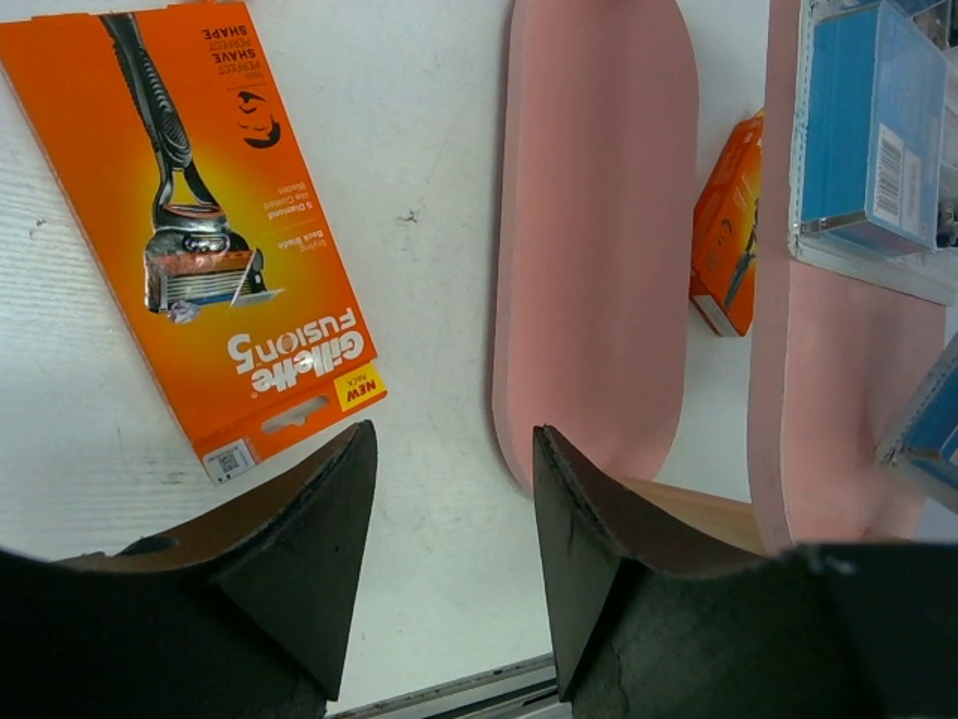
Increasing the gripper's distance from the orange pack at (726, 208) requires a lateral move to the left.
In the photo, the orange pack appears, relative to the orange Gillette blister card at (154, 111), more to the right.
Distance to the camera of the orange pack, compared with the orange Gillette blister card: farther.
